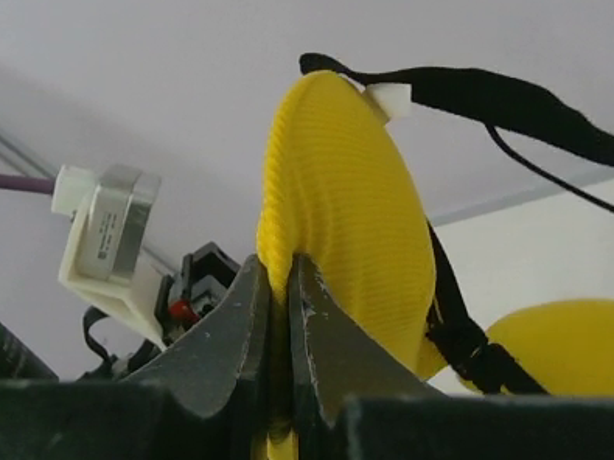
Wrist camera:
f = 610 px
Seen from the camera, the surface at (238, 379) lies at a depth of 7.8 centimeters.
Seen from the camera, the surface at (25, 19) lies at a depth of 72.5 centimeters.
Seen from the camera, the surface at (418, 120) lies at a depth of 68.5 centimeters.
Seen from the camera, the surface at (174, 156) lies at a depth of 86.1 centimeters.
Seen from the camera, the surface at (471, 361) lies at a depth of 29.7 centimeters.
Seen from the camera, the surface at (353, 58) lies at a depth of 64.2 centimeters.
